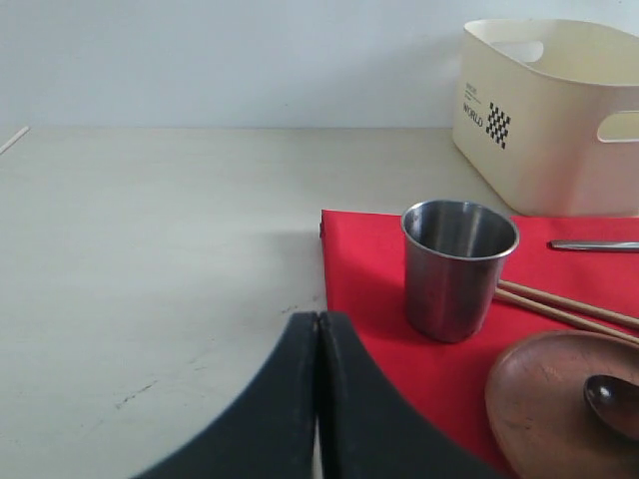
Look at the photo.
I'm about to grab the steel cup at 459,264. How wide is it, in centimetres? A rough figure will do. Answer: Something like 6 cm.
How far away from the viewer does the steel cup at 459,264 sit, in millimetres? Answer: It's about 301 mm away.
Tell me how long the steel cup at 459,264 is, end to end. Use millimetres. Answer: Looks like 97 mm.
